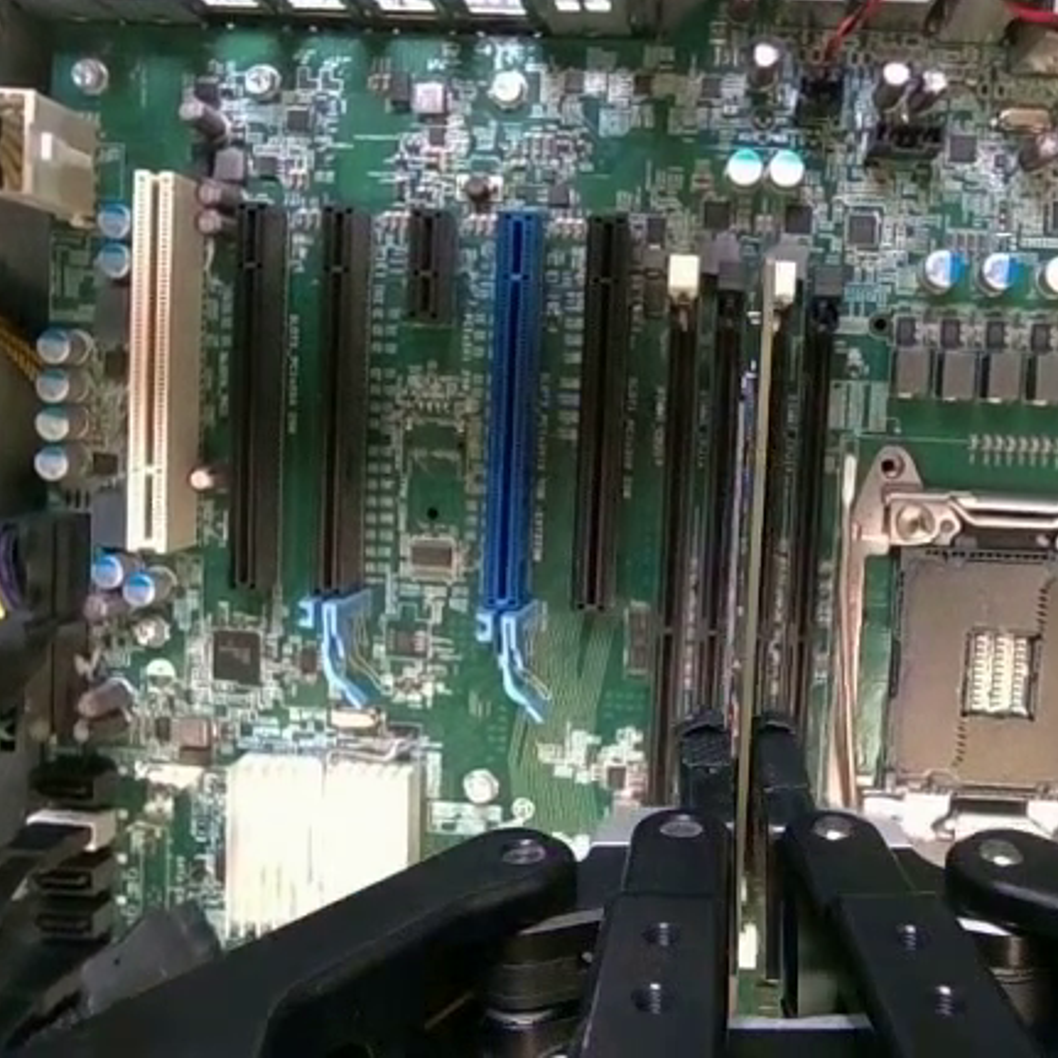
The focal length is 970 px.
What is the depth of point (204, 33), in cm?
22.6
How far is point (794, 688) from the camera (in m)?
0.22
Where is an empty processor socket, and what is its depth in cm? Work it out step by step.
Position in the image: (1005, 654)
Endpoints: (992, 789), (1008, 556)
Apparent span = sqrt((1008 - 992)^2 + (789 - 556)^2) = 234 px
Actual span: about 5.5 cm
Depth = focal length * actual span / apparent span = 970 * 5.5 / 234 = 22.8 cm
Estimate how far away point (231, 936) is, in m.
0.23
